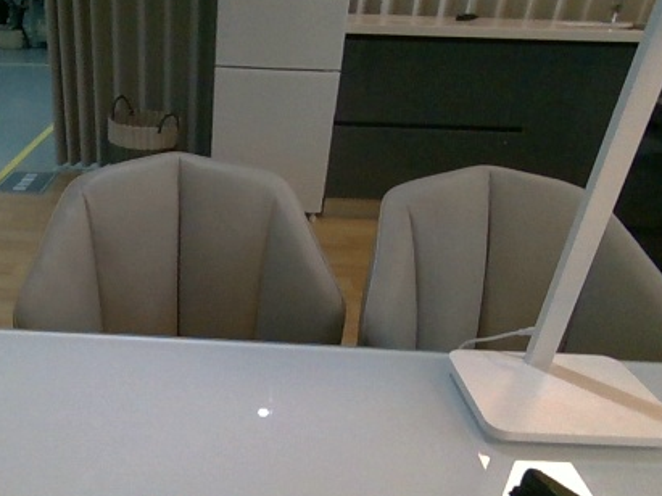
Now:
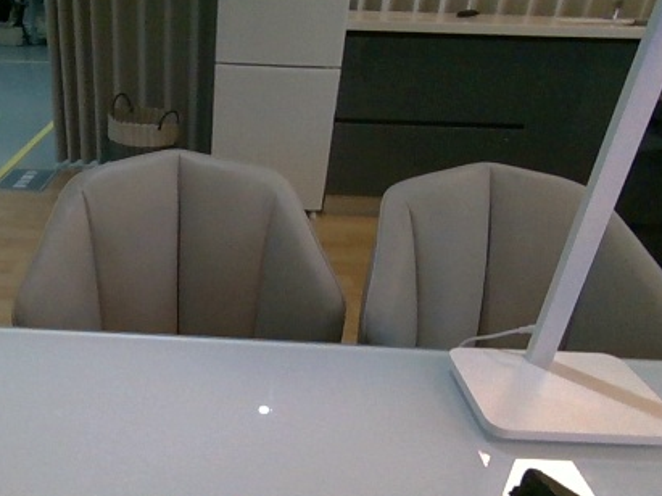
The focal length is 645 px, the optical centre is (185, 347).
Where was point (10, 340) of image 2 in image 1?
[11, 342]
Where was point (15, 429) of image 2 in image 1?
[16, 430]
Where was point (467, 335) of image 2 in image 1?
[467, 337]
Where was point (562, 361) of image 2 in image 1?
[561, 363]
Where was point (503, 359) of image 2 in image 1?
[502, 361]
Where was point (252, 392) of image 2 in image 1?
[252, 394]
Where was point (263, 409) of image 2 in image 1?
[263, 412]
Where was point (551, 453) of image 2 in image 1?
[551, 454]
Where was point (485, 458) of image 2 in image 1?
[485, 459]
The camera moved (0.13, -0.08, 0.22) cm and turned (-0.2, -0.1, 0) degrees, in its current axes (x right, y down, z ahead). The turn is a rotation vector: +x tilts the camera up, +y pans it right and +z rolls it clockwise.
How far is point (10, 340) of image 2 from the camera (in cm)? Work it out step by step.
Same point in image 1: (11, 342)
Lens distortion: small
Without the rotation = (11, 342) rotated by (0.2, 0.1, 0) degrees = (12, 340)
Disparity in x = 12 - 10 = 2 px, too small to triangulate
Estimated depth ≈ 86.3 cm
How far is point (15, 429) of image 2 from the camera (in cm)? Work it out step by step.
Same point in image 1: (16, 430)
Lens distortion: small
Without the rotation = (16, 430) rotated by (0.2, 0.1, 0) degrees = (17, 428)
Disparity in x = 17 - 15 = 2 px, too small to triangulate
Estimated depth ≈ 69.8 cm
